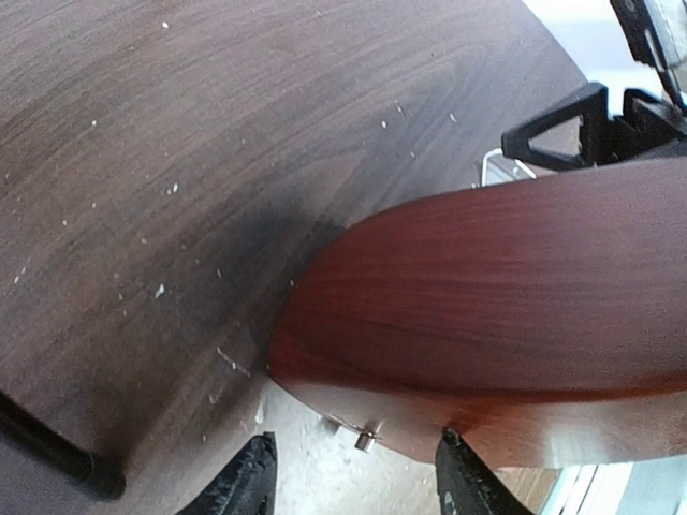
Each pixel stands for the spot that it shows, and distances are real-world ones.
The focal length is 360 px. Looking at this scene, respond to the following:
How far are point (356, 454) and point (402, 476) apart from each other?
0.031 m

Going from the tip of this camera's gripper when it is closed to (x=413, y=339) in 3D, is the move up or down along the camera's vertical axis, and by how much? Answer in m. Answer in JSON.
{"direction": "up", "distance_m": 0.035}

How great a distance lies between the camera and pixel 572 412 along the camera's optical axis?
0.061m

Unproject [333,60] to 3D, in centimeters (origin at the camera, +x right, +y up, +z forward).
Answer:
(-1.3, 13.5, 20.8)

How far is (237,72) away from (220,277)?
0.117 meters

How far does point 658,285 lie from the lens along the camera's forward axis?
0.176 ft

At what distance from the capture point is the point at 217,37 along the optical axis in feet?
0.576

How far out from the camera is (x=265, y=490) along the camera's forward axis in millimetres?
83

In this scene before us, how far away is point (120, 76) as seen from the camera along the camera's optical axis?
14.6 centimetres

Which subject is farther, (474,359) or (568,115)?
(568,115)

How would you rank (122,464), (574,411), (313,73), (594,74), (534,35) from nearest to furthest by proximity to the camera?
(574,411) < (122,464) < (313,73) < (534,35) < (594,74)

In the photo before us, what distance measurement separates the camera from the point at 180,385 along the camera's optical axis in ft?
0.438

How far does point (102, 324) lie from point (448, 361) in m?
0.134

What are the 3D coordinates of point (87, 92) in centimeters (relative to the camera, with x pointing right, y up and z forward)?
(-13.8, 9.1, 13.6)

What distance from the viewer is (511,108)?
0.947 feet

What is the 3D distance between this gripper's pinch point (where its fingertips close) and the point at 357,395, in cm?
1.7

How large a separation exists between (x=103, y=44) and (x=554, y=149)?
0.375m

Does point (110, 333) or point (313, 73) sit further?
point (313, 73)

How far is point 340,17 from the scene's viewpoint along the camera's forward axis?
8.73 inches

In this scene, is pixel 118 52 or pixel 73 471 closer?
pixel 73 471

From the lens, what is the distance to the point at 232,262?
6.12 inches

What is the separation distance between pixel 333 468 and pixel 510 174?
23.3cm

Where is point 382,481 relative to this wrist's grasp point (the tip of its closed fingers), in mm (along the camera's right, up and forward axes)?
(14, -56, 68)

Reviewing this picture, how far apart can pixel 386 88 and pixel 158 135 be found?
5.85 inches

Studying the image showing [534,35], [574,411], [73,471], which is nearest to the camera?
[574,411]

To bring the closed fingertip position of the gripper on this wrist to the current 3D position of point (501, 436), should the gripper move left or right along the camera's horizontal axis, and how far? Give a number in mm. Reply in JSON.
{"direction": "right", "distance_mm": 40}

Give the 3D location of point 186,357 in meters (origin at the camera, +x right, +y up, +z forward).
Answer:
(-0.070, -0.038, 0.137)
